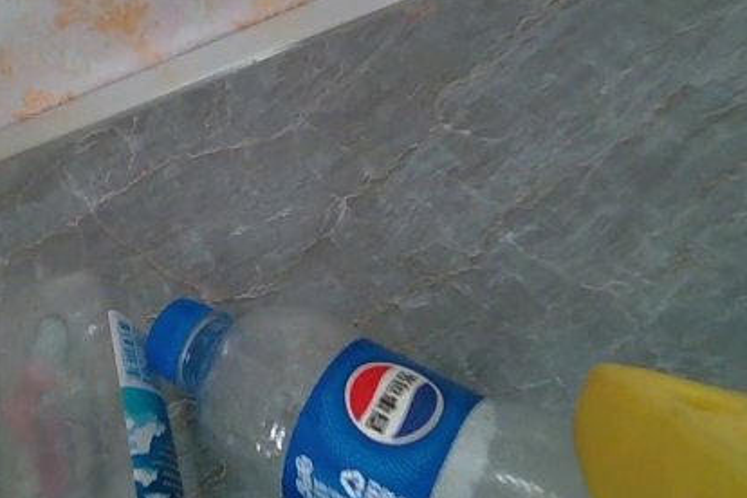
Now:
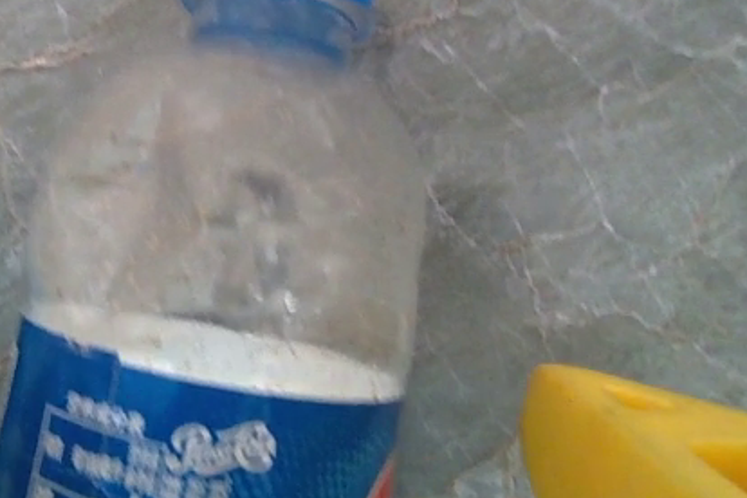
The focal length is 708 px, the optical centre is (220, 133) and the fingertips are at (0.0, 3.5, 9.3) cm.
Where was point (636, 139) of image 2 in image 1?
[567, 333]
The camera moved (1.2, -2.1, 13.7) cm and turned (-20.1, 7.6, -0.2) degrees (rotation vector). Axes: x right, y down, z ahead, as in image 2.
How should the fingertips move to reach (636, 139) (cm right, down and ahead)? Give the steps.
In image 1: (567, 333)
Lens distortion: small
Without the rotation = (567, 333) rotated by (20.1, -7.6, 0.2) degrees = (447, 76)
Shift in x = 447 - 636 = -189 px
Pixels from centre = 447 - 220 = 227 px
Depth = (focal length * move right - pixels from centre * move ahead) / shift = (708 * 1.2 - 227 * 13.7) / (-189) = (849.6 - 3109.9) / (-189) = -2260.3 / (-189) = 12.0 cm
Right of the camera = (x - centre x) * depth / focal length = (636 - 220) * 12.0 / 708 = 7.1 cm
Down from the camera = (y - centre y) * depth / focal length = (139 - 133) * 12.0 / 708 = 0.1 cm
Offset = (right, down, depth) - fingertips = (7.1, 0.1, 12.0) - (0.0, 3.5, 9.3) = (7.1, -3.4, 2.7) cm
Between the fingers? no
